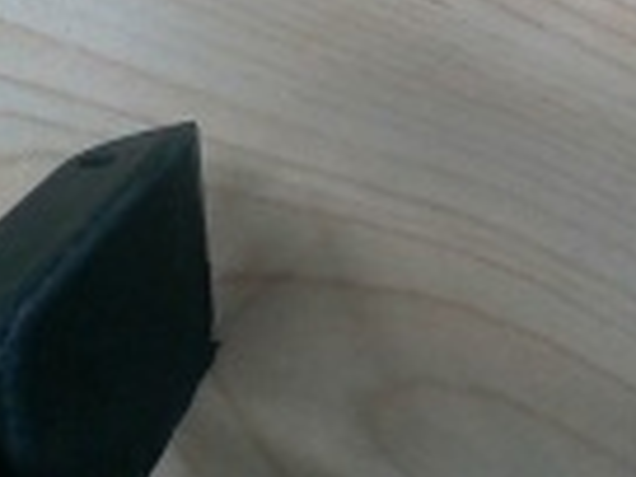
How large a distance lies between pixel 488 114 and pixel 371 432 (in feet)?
0.122

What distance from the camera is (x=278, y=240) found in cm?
11.0

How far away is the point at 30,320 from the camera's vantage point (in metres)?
0.066

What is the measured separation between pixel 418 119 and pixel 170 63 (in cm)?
3.0

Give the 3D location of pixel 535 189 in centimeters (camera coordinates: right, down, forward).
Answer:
(2.4, -0.5, 10.8)

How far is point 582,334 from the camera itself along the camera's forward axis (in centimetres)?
10.1

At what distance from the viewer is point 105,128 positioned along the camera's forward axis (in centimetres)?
11.9

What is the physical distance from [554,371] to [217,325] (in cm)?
3.5

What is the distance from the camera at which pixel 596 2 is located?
116 mm

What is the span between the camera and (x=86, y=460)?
0.074 meters

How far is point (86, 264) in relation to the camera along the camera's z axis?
7.2 cm

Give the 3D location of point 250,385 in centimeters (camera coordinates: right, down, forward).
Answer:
(-0.6, 1.4, 10.5)

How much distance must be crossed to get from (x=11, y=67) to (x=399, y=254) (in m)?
0.052

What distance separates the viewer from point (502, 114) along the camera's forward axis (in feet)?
0.367

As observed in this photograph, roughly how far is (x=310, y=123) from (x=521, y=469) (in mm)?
44

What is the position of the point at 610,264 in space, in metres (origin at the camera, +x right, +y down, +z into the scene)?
(0.030, 0.003, 0.103)

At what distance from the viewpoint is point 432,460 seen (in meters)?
0.099

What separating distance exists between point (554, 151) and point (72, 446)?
0.060 metres
